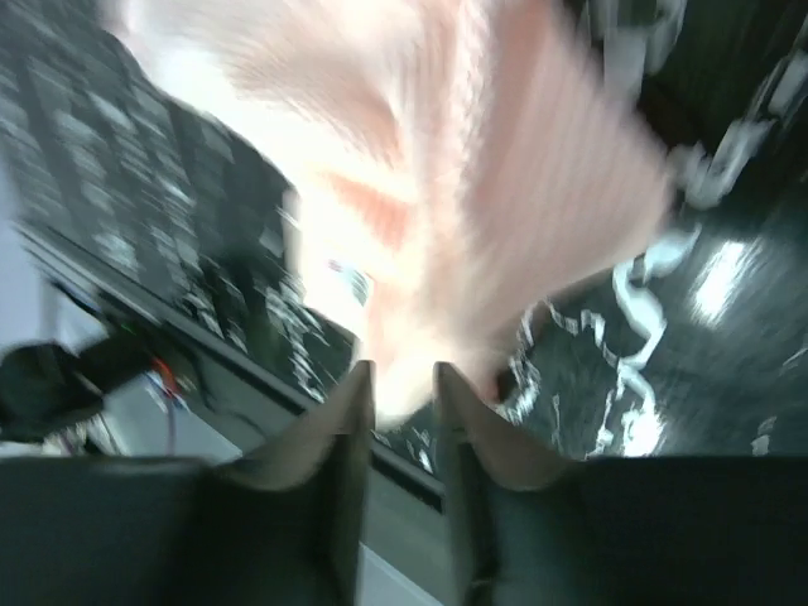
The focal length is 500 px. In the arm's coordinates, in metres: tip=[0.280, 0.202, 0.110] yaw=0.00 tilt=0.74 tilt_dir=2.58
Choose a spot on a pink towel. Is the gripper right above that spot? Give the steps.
Pink towel: pixel (452, 145)
Spot straight below the gripper: (535, 270)
Gap right in the picture ≈ -0.006 m
Gap up in the picture ≈ 0.061 m
Picture right, in the arm's axes = (cos(yaw), sin(yaw)) = (cos(0.00), sin(0.00)) = (1.000, 0.000)
Picture up, in the arm's axes = (-sin(yaw), cos(yaw)) = (0.000, 1.000)
Move = gap right × picture right + gap up × picture up = -0.006 × (1.000, 0.000) + 0.061 × (0.000, 1.000) = (-0.006, 0.061) m
New position = tip + move = (0.280, 0.202) + (-0.006, 0.061) = (0.274, 0.263) m
Distance to move = √((-0.006)² + 0.061²) = 0.061 m
Lined up (within 0.02 m)? 0.061 ≥ 0.02, so no
